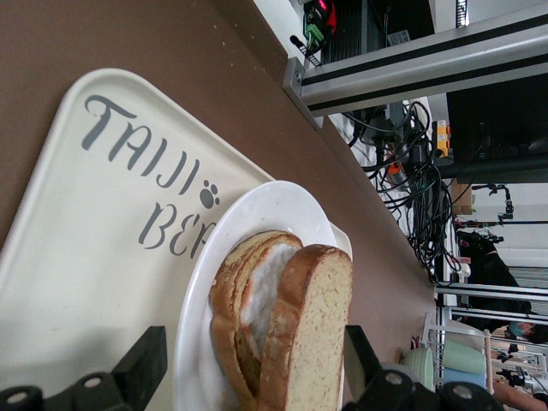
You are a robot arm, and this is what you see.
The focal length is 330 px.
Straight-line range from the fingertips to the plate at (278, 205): 12 centimeters.
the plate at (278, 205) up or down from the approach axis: Up.
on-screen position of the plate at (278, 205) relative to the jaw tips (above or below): Above.
